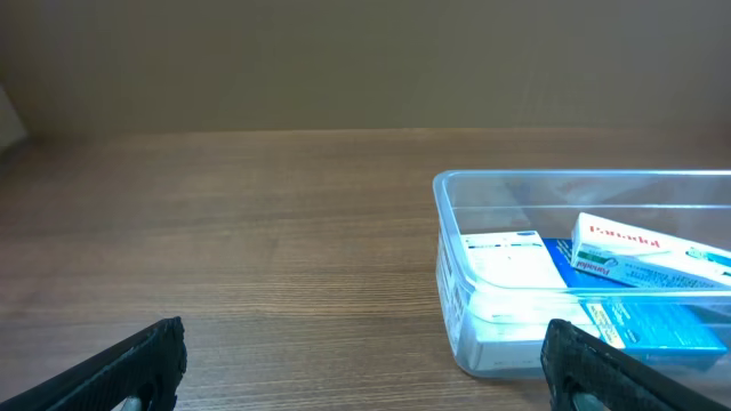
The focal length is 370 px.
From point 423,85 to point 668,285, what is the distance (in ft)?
1.372

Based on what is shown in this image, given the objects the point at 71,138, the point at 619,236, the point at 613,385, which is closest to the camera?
the point at 613,385

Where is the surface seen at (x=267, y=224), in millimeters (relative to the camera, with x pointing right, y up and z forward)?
(-109, -19, 408)

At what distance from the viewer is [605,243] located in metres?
0.282

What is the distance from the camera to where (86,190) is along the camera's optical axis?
46.7cm

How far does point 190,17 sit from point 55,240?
1.116 feet

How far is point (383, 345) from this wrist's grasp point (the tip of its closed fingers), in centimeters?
20.4

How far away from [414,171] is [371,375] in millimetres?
302

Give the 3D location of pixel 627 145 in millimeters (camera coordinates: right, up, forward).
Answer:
(414, 97, 583)

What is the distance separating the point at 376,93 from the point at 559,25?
280 millimetres

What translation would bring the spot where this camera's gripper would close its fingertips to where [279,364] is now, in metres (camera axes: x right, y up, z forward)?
(-0.063, -0.082, 0.176)

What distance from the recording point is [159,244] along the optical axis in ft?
1.246

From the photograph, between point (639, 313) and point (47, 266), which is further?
point (47, 266)

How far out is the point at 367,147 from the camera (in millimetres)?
569

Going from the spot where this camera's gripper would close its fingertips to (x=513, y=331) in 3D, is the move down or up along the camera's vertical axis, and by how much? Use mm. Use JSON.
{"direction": "down", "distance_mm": 49}

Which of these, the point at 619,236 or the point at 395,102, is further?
the point at 395,102

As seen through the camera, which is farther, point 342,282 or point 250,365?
point 342,282

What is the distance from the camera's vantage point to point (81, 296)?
32.1 cm

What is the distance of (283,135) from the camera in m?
0.609

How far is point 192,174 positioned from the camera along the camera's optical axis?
501 millimetres

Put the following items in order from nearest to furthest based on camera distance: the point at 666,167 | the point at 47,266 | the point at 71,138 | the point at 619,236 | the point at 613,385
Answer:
the point at 613,385
the point at 619,236
the point at 47,266
the point at 666,167
the point at 71,138

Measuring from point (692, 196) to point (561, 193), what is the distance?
0.106 meters

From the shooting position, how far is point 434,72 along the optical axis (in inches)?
22.34

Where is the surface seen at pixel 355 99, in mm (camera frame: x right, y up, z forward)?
(-17, 170, 592)

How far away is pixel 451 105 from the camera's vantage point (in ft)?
1.962

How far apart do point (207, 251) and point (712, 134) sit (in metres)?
0.807

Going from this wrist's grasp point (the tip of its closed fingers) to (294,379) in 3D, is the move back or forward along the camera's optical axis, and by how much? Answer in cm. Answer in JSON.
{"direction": "forward", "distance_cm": 16.6}
